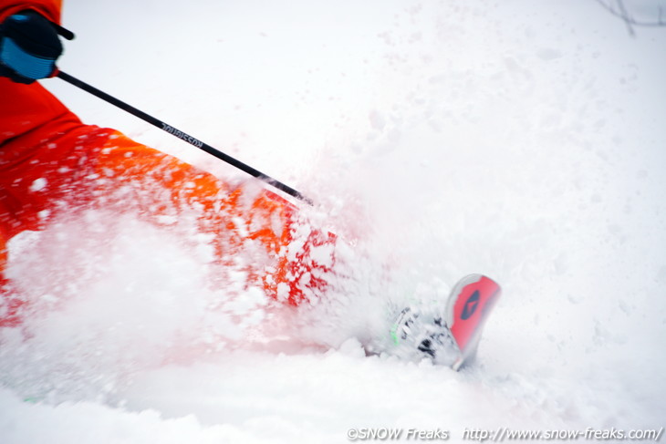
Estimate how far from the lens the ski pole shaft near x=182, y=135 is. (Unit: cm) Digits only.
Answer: 74.8
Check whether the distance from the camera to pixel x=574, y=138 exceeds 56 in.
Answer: No.
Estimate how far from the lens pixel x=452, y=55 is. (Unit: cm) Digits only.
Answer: 93.1
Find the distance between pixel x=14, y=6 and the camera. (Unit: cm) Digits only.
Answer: 58.4
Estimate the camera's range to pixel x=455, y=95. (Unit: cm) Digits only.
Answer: 79.1
